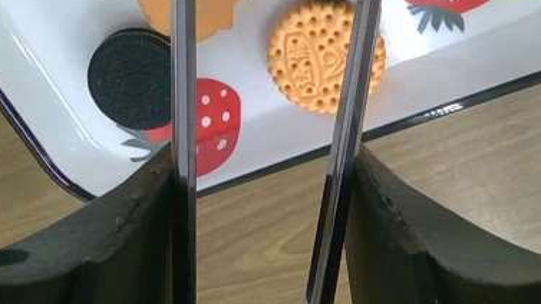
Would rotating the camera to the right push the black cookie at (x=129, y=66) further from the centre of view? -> Yes.
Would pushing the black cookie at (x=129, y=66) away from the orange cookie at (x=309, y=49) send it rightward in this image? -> No.
